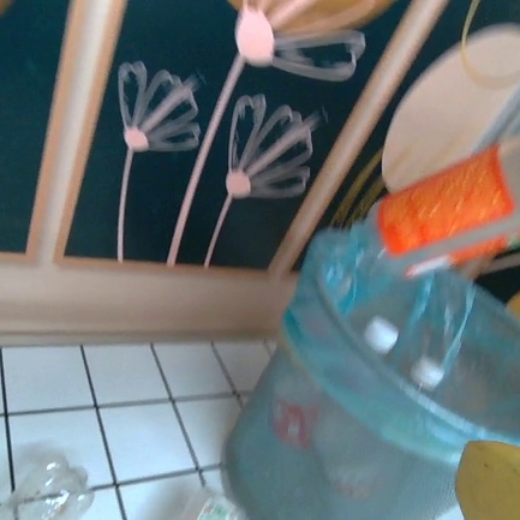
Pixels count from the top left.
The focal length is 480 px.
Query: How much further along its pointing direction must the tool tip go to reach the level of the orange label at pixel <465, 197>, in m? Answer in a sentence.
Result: The fingertips would come level with the orange label at pixel <465, 197> after a forward move of 0.197 m.
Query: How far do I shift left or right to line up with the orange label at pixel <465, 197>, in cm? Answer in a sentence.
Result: Compared with the fingertips, the orange label at pixel <465, 197> sits off to the side by 14.0 cm to the right.
